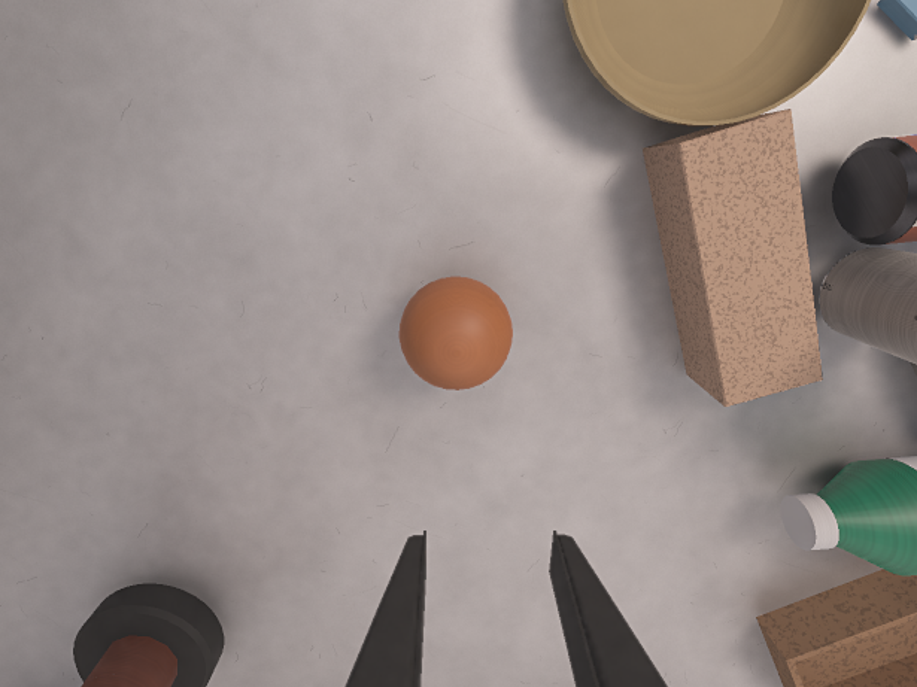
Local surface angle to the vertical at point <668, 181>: 0°
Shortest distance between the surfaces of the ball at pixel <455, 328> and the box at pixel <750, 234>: 0.09m
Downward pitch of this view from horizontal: 70°
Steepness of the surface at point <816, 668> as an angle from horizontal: 0°
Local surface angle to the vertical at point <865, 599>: 0°
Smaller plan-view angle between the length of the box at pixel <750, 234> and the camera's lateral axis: 73°
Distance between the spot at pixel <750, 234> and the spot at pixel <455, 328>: 0.15m
